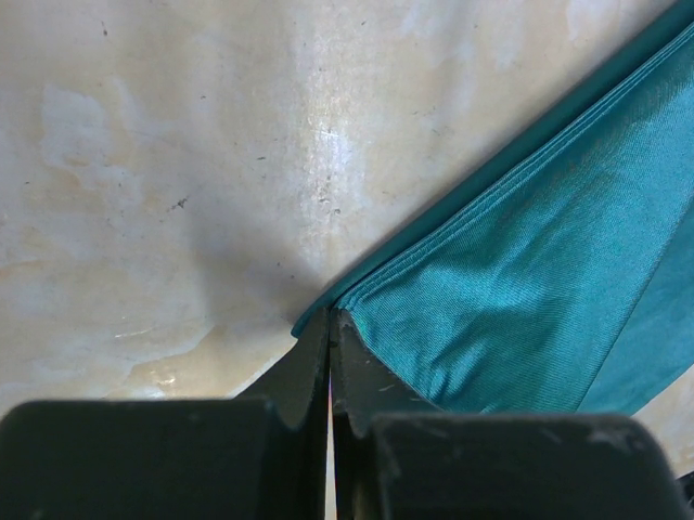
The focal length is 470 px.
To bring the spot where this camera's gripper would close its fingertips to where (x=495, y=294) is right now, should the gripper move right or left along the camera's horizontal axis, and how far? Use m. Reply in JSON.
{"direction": "right", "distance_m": 0.061}

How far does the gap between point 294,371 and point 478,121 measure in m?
0.097

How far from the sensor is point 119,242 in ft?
0.376

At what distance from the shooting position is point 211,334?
5.49 inches

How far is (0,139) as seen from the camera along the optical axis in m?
0.094

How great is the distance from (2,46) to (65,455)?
0.092 meters

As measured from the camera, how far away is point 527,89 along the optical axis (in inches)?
5.79

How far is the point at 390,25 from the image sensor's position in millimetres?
119

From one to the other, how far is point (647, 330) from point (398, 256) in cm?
18.2

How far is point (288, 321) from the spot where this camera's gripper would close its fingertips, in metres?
0.014

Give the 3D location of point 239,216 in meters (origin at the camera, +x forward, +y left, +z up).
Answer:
(0.125, 0.029, 0.012)

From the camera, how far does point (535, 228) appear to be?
0.173 meters

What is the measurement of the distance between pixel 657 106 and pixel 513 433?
0.602 feet

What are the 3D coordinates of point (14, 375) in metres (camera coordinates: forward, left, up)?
(0.119, 0.087, -0.030)

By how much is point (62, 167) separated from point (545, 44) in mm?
137

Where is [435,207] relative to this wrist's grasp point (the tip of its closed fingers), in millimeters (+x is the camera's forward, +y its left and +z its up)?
(4, -33, 36)

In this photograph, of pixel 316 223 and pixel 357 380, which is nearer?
pixel 357 380

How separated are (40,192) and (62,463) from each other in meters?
0.092

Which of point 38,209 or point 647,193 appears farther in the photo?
point 647,193

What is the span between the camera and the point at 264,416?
3.4 centimetres

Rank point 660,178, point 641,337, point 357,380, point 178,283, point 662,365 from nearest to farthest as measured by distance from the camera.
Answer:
point 357,380 < point 178,283 < point 660,178 < point 641,337 < point 662,365

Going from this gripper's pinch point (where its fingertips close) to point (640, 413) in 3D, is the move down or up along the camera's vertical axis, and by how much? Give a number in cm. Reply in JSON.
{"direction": "down", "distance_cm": 8.4}

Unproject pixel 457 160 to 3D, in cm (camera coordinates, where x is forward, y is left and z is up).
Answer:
(14.9, -3.5, 3.1)

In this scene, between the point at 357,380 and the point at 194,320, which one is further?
the point at 194,320

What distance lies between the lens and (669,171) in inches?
7.50

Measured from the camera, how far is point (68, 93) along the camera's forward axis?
0.095 metres

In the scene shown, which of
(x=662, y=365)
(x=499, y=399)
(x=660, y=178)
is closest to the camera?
(x=660, y=178)
